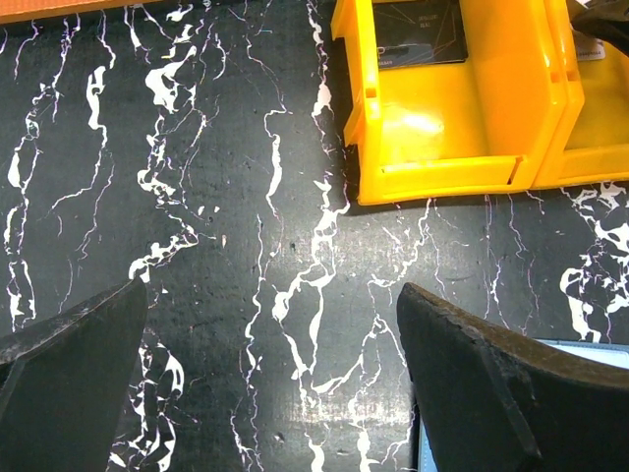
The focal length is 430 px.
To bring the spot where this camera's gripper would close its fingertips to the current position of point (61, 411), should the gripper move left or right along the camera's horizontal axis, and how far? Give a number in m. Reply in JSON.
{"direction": "left", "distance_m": 0.039}

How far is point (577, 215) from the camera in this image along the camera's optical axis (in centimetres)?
34.1

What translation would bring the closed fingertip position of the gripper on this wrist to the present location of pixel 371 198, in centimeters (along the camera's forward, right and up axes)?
(14.2, 5.4, 4.5)

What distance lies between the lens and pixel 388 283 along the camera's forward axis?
12.51 inches

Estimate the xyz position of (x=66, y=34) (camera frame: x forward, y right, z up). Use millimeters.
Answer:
(323, -199, 162)

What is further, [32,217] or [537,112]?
[32,217]

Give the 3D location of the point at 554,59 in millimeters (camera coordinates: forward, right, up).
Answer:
(268, 144, 106)

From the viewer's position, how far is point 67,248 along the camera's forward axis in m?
0.297

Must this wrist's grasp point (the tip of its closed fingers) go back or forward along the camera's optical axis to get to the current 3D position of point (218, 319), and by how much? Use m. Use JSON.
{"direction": "forward", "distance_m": 0.153}

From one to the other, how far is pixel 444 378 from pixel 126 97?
0.311 meters

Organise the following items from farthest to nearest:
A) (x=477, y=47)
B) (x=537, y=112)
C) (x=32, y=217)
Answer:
1. (x=477, y=47)
2. (x=32, y=217)
3. (x=537, y=112)

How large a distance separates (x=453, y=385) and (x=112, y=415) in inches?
3.69

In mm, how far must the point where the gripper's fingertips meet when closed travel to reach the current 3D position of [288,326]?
164

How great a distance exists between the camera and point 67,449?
90 millimetres

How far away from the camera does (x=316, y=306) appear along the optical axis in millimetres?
310

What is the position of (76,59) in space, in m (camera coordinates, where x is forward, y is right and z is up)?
(0.320, -0.189, 0.140)

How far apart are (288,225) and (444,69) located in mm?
176

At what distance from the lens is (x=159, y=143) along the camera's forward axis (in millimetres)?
317

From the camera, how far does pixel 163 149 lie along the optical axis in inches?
12.45

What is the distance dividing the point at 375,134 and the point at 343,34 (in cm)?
11.3

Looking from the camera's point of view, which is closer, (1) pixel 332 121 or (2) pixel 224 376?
(2) pixel 224 376

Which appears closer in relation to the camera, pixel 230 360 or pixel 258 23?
pixel 230 360

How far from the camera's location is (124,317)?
0.125 metres

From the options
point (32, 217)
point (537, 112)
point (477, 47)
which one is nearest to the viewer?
point (537, 112)

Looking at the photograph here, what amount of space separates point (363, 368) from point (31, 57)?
13.81 inches

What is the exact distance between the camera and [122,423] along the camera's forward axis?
28.3 cm

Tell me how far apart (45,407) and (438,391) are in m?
0.094
